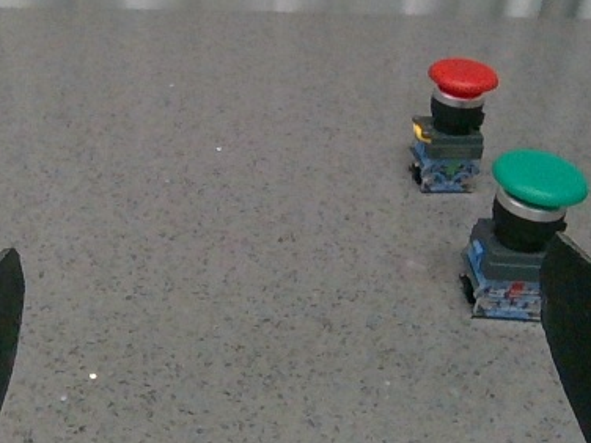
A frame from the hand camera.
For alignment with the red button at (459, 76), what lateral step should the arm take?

right 13 cm

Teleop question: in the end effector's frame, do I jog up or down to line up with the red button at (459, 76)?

down

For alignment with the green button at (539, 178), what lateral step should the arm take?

right 13 cm

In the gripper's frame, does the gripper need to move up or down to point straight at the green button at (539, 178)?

down

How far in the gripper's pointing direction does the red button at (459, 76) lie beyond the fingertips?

25 cm

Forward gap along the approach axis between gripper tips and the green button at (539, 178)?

14 cm

